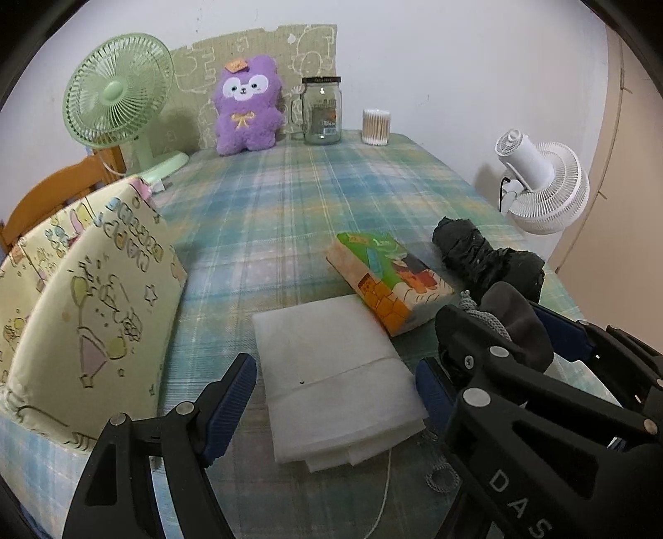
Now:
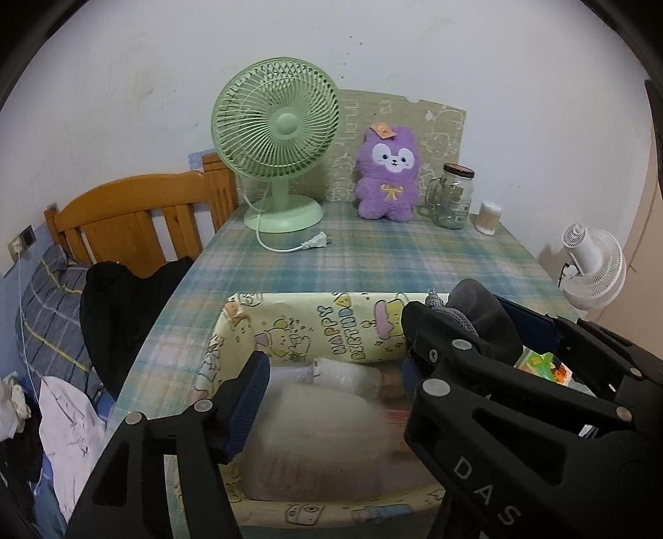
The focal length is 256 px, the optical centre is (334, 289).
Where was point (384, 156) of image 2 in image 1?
[233, 88]
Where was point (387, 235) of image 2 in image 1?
[233, 164]
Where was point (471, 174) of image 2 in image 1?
[335, 79]
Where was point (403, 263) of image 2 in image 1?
[229, 184]
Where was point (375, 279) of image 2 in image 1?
[185, 206]
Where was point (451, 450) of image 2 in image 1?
on the gripper
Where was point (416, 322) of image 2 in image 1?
on the gripper
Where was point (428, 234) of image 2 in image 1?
[285, 153]
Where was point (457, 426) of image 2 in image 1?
on the gripper
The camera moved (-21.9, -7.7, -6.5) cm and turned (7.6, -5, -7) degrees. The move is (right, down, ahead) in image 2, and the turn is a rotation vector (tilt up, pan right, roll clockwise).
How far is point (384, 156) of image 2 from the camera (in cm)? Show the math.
In image 1: (233, 88)
Lens distortion: too large to triangulate
Estimated depth ≈ 47.4 cm
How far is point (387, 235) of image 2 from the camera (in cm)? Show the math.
In image 1: (233, 164)
Lens distortion: too large to triangulate
Estimated depth ≈ 48.3 cm
